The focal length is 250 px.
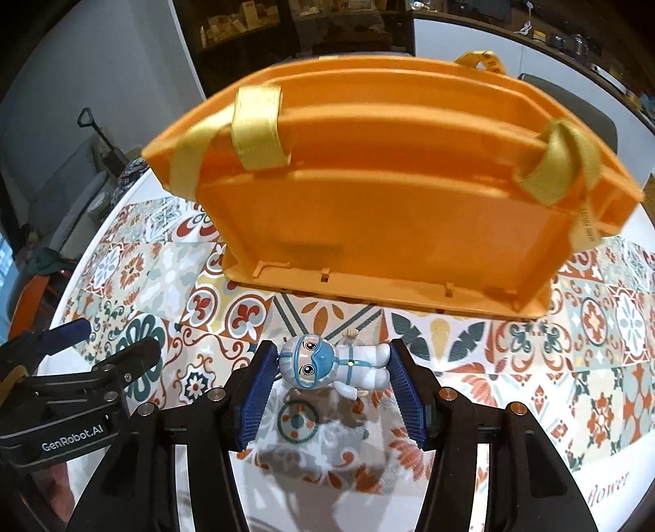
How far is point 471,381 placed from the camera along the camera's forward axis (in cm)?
15.2

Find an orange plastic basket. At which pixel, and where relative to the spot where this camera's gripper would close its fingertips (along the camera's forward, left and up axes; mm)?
[389, 228], offset (5, -31, 66)

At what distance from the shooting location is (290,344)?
0.109m

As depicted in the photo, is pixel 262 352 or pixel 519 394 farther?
pixel 519 394

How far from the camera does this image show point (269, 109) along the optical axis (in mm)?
79

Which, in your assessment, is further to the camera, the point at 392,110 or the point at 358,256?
the point at 358,256

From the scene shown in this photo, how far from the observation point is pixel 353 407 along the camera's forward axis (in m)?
0.157

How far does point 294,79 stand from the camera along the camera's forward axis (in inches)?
7.71

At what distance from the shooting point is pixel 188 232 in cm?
28.2

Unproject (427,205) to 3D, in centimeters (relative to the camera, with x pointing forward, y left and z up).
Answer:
(10.8, -4.5, 3.6)

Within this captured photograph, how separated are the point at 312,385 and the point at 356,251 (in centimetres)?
9.3

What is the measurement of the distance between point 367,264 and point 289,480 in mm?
165

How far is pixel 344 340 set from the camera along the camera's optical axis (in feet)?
0.603

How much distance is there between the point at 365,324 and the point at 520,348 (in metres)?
0.132

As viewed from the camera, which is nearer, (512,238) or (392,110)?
(392,110)

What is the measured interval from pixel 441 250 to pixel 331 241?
0.069 m

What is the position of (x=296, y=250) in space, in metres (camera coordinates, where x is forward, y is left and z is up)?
(0.180, 0.025, 0.023)

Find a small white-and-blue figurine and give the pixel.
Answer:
(327, 361)

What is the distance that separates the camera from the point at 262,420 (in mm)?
159
